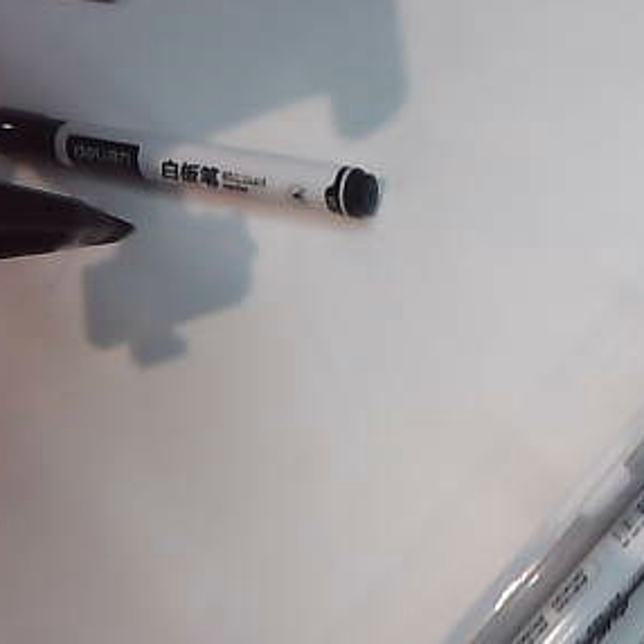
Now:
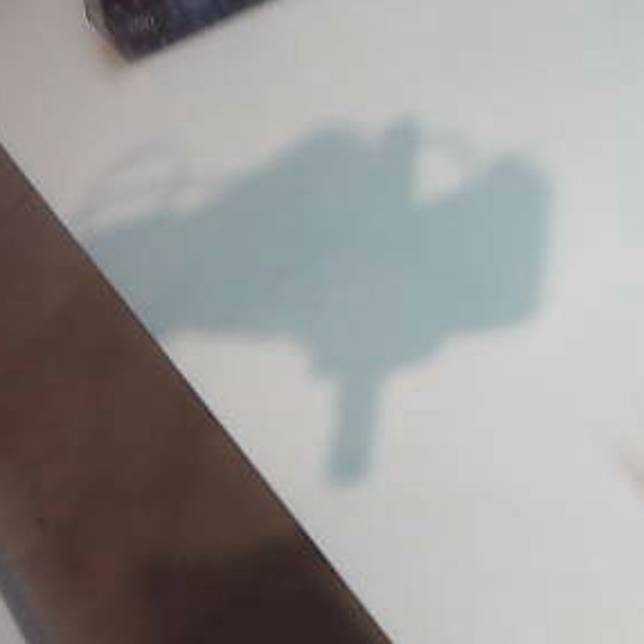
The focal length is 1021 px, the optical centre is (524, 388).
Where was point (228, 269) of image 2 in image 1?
out of view
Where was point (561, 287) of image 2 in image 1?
[216, 435]
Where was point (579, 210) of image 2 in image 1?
[242, 301]
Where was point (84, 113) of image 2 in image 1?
out of view
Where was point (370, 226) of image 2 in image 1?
out of view
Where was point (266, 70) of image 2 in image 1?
out of view
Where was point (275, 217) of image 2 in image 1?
out of view
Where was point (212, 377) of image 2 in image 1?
out of view
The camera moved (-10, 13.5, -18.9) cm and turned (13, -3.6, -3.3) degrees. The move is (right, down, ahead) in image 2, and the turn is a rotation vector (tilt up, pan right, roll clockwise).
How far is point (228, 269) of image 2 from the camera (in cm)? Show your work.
Same point in image 1: out of view, so can't triangulate
Estimated depth ≈ 57.1 cm
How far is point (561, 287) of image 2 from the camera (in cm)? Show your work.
Same point in image 1: (216, 435)
Lens distortion: small
With the camera's turn undone = (216, 435) rotated by (-13, 3.6, 3.3) degrees = (267, 654)
Shift in y = 654 − 287 = 367 px
Pixels from centre = 654 − 388 = 266 px
Depth = (focal length × move down − pixels from centre × move ahead) / shift = (1021 × 13.5 − 266 × (-18.9)) / 367 = (13783.5 − (-5027.4)) / 367 = 18810.9 / 367 = 51.3 cm
